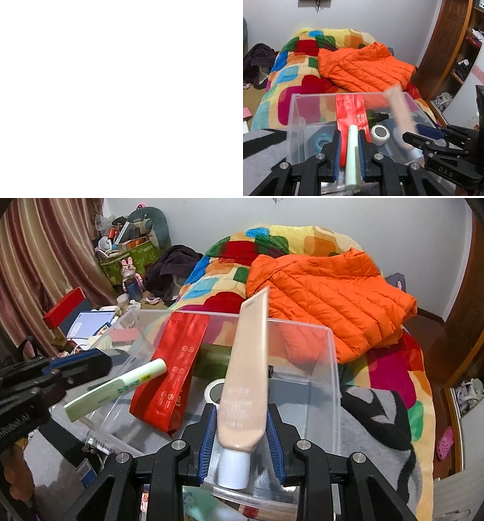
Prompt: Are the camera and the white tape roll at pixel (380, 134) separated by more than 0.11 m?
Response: Yes.

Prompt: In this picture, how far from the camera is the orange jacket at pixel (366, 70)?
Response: 0.524 m.

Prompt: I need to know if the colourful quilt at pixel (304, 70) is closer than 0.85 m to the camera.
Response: Yes.

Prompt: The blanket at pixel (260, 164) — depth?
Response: 0.122 m.

